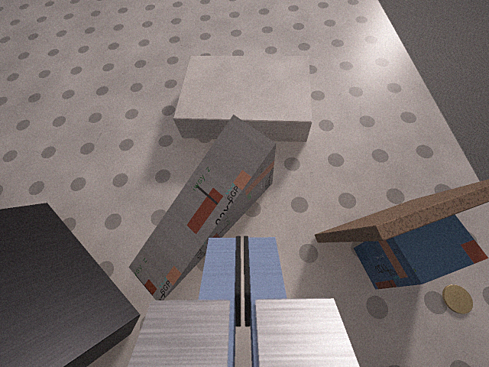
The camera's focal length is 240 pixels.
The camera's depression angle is 64°.
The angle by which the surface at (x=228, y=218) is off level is 90°.
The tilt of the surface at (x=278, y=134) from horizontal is 90°.
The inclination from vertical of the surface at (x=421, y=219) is 77°.
